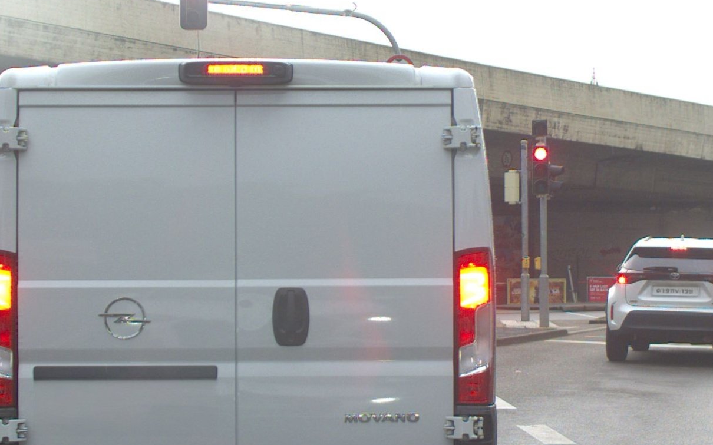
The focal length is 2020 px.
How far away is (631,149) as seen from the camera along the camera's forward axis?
2479 inches

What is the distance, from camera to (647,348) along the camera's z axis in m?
27.5

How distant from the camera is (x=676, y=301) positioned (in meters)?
24.5

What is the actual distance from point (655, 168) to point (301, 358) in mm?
59561

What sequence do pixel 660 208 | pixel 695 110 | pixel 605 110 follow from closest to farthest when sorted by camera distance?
pixel 605 110 → pixel 695 110 → pixel 660 208

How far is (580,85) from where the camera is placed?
190ft

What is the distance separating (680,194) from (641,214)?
6.92 feet

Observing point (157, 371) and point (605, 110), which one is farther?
point (605, 110)

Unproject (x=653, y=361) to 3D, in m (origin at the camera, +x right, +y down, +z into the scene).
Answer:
(3.62, 1.69, 24.69)

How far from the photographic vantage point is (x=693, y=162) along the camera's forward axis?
67591 millimetres

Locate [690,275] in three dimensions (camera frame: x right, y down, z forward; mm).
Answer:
(4049, 645, 24557)

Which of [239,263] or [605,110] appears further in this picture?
[605,110]

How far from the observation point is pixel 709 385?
20974 mm

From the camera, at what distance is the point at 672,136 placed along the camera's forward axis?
62.1m

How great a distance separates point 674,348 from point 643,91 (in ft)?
112

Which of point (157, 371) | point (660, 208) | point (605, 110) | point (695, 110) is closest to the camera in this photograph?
point (157, 371)

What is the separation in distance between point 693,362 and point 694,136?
129 ft

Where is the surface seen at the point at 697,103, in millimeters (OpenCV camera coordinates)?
(10672, -3678, 63387)

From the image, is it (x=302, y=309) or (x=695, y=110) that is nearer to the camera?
(x=302, y=309)

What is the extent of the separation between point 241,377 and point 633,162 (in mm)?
58221

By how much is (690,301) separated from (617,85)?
35.7 m

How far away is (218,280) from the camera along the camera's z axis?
25.3 ft

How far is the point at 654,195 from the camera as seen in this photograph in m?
72.0
